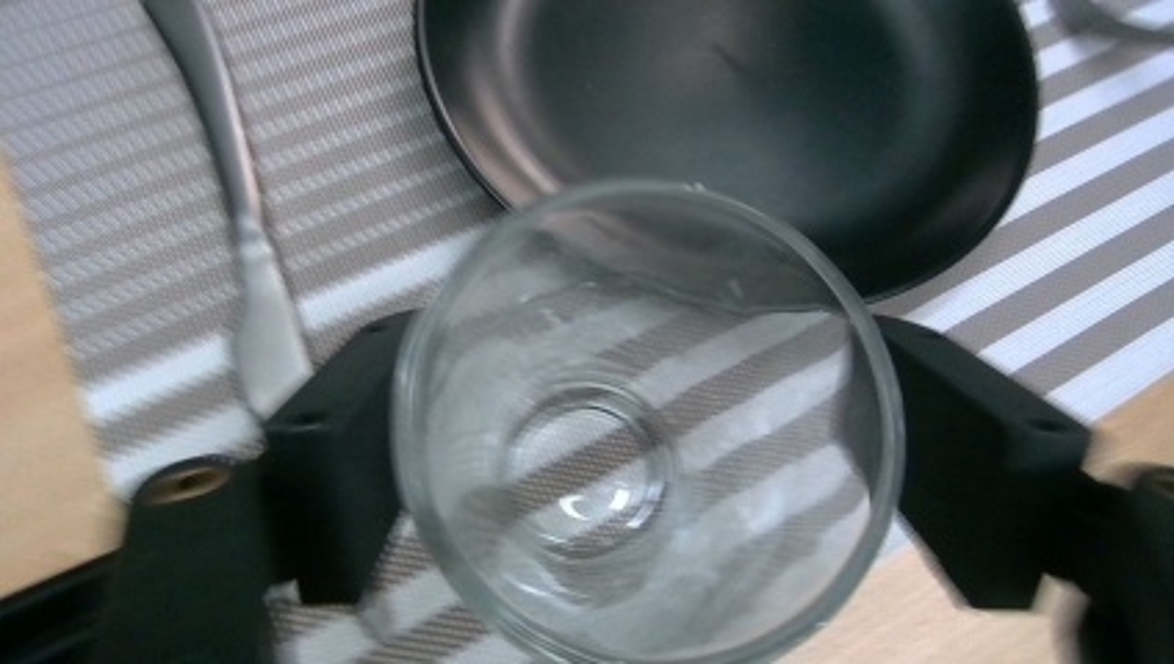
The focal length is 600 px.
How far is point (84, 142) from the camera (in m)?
0.20
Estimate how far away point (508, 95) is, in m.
0.20
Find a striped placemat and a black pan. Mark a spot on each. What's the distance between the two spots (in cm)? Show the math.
Striped placemat: at (123, 208), depth ≈ 18.9 cm
Black pan: at (746, 125), depth ≈ 21.1 cm
Offset across the image ≈ 20.6 cm
Depth offset = 21.1 - 18.9 = 2.2 cm
Straight-line distance = √(offset across the image² + depth offset²) = √(20.6² + 2.2²) = 20.7 cm
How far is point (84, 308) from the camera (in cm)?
17.9
